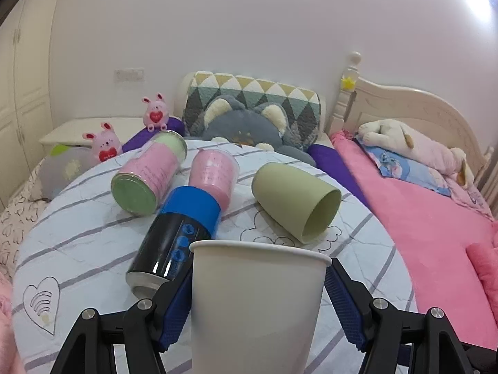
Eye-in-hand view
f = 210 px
- In the image, is the diamond-patterned pillow at column 255, row 89 up or down from the pink cup at column 214, row 175?
- up
- Which horizontal direction in the frame leads the black spray can at column 176, row 238 to the green cup at column 297, row 200?
- right
- The green cup at column 297, row 200 is the destination. Which way should the pink cup at column 214, row 175 be pushed: left or right?
- right
- If the black spray can at column 176, row 238 were slid to the pink cup at column 214, row 175, which way would it move in the image, down or up?
- up
- The white paper cup at column 255, row 327 stays put; to reach it, must the pink cup at column 214, row 175 move farther from the camera or closer to it?
- closer
- Judging by the photo, is the black spray can at column 176, row 238 more to the left or more to the right than the white paper cup at column 255, row 327?
- left
- To head to the green cup at column 297, row 200, should the diamond-patterned pillow at column 255, row 89 move down or up in the image?
- down
- Is the green cup at column 297, row 200 too wide to fit between the fingers when they open to 6 in?
- no
